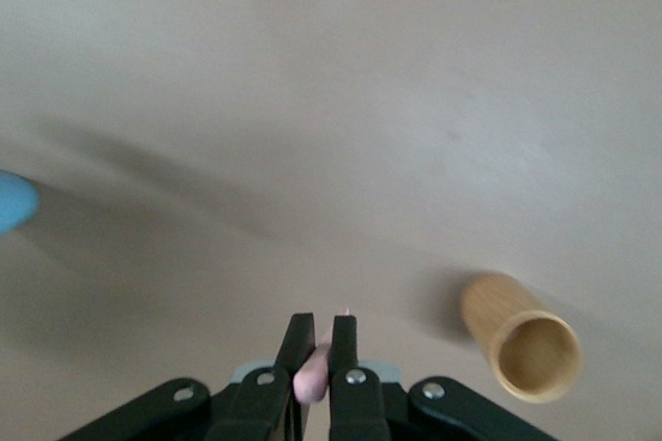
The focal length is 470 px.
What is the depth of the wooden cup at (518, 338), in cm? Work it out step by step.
True size ~ 14.2 cm
Endpoints: (466, 286), (569, 388)
Apparent size = sqrt((569 - 466)**2 + (388 - 286)**2) = 145 px
Distance = focal length * true size / apparent size = 470 * 14.2 / 145 = 46.0 cm
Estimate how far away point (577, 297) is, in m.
0.530
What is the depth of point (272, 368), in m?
0.121
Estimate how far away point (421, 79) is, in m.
0.510
